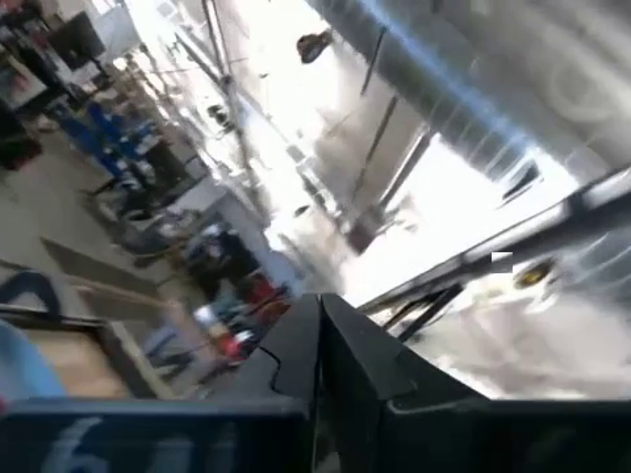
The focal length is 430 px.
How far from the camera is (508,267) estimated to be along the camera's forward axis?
2.552m

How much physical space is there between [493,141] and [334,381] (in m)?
2.545

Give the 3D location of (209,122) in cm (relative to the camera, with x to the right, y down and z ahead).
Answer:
(-135.8, -145.3, 536.3)

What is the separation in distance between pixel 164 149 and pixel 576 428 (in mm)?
5764

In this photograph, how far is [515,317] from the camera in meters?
3.247

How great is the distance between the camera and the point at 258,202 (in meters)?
5.346

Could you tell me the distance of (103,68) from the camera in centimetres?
480.2

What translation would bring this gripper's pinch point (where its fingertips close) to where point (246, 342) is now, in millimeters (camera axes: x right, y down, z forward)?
(-326, 472, 1850)

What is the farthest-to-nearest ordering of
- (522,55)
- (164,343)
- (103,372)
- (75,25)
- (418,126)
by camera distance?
1. (75,25)
2. (418,126)
3. (522,55)
4. (164,343)
5. (103,372)

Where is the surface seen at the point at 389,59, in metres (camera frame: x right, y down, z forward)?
(0.437, -1.054, 2.578)

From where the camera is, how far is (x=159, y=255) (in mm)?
5156

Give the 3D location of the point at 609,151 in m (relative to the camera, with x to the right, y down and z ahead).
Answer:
(1.338, -0.388, 2.037)

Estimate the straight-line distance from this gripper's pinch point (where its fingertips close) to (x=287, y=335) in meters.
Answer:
0.032

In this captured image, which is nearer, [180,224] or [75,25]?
[75,25]

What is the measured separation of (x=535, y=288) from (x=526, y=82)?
1357 mm

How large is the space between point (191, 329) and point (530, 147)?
6.113 feet

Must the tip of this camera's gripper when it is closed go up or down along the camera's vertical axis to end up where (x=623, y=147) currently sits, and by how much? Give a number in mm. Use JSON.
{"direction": "up", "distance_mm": 413}

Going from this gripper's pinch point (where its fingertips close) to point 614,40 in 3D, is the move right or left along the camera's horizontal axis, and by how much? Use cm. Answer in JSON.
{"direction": "right", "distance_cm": 118.9}

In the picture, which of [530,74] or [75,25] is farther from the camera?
[75,25]

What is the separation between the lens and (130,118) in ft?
17.281

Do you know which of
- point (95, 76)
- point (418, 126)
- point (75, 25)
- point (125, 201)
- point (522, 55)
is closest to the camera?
point (522, 55)

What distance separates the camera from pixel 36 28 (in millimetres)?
3557

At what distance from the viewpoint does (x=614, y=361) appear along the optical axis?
8.720 feet

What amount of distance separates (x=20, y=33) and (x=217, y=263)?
300.3cm

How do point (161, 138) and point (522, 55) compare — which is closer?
point (522, 55)

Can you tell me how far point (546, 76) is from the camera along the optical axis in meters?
2.063

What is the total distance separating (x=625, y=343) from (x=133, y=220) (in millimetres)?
4935
